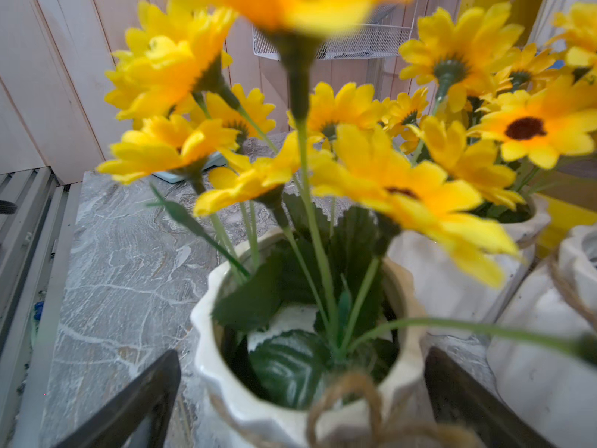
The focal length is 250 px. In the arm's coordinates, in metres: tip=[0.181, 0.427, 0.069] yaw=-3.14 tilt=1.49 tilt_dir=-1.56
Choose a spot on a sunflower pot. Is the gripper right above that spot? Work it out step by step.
Sunflower pot: at (585, 408)
Where the gripper would land: (305, 363)
Error right in the image ≈ 0.112 m
Error up in the image ≈ -0.004 m
Image right, in the arm's axes = (cos(yaw), sin(yaw)) = (cos(-3.14), sin(-3.14)) = (-1.000, -0.002)
Image up, in the arm's axes = (-sin(yaw), cos(yaw)) = (0.002, -1.000)
Move = error right * image right + error up * image up = 0.112 * (-1.000, -0.002) + (-0.004) * (0.002, -1.000) = (-0.112, 0.004) m
New position = tip + move = (0.181, 0.427) + (-0.112, 0.004) = (0.069, 0.431) m
Length of the move = sqrt((-0.112)^2 + 0.004^2) = 0.112 m
Lined up (within 0.02 m)? 0.112 >= 0.02, so no
